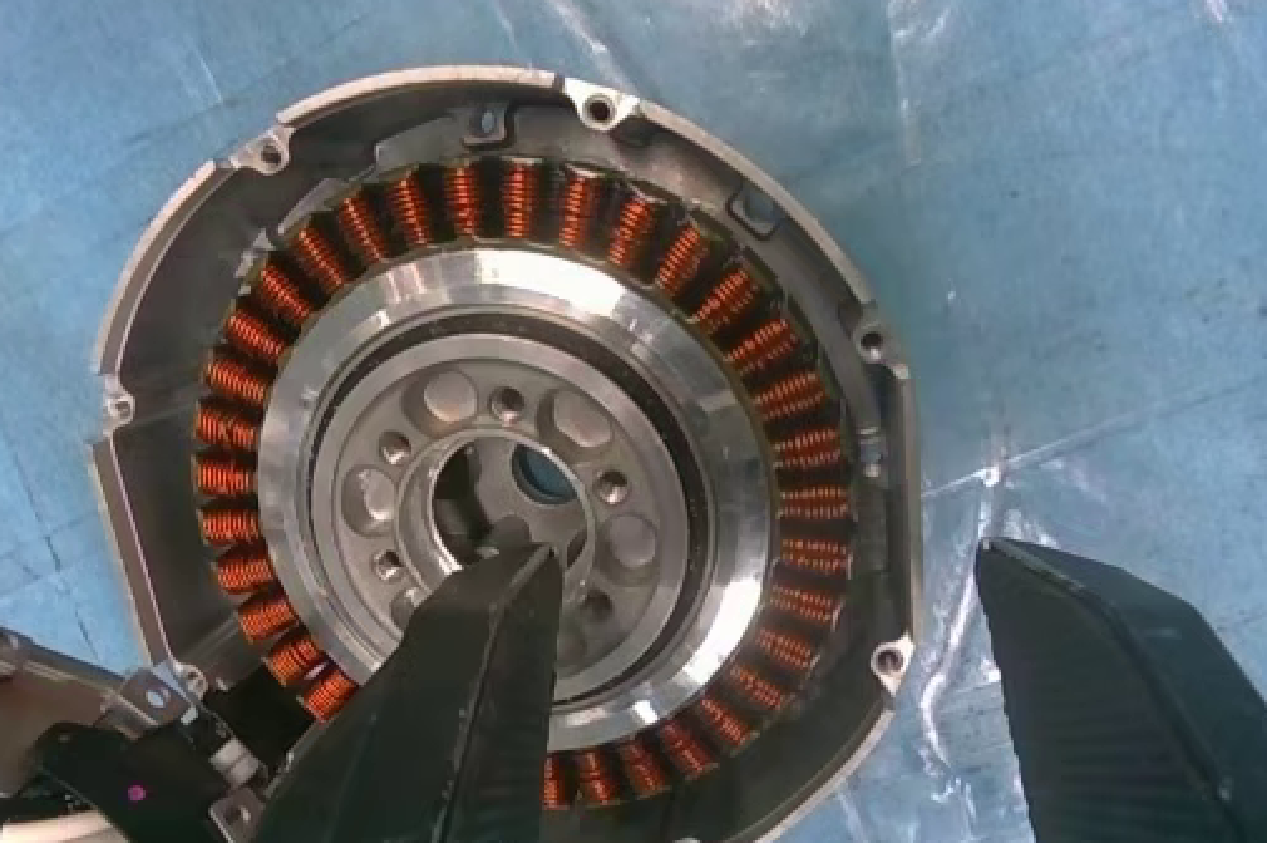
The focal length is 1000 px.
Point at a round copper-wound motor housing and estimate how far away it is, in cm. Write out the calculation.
Location: (477, 309)
Opposite edges: (146, 232), (900, 677)
Apparent size = sqrt((900 - 146)^2 + (677 - 232)^2) = 876 px
True size: about 9.7 cm
Distance = focal length * true size / apparent size = 1000 * 9.7 / 876 = 11.1 cm
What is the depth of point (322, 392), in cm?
11.7
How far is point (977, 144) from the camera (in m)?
0.12
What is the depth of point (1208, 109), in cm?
11.5
